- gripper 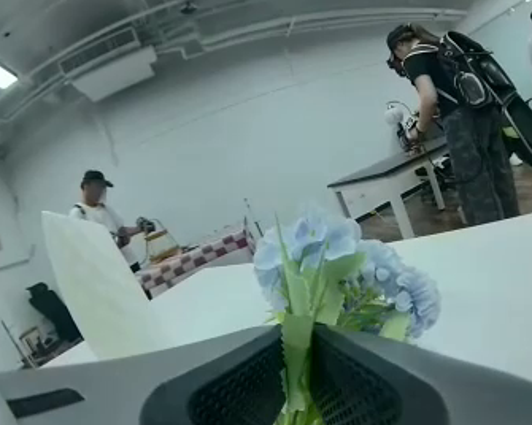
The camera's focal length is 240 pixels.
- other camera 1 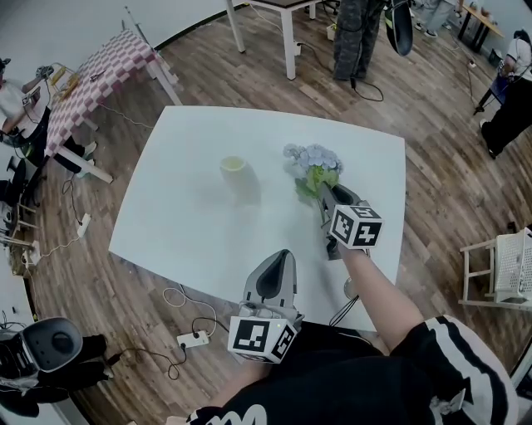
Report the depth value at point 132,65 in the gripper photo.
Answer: Roughly 229 centimetres from the viewpoint.
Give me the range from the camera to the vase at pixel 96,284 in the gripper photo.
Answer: I'd say 19 centimetres.
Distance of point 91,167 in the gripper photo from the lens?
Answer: 278 centimetres or so.
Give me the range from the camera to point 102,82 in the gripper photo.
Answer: Estimated at 231 centimetres.
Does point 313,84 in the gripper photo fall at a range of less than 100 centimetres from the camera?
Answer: No.
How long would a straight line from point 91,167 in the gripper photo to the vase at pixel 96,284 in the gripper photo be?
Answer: About 340 centimetres.
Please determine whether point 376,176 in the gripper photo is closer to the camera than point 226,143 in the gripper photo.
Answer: Yes.
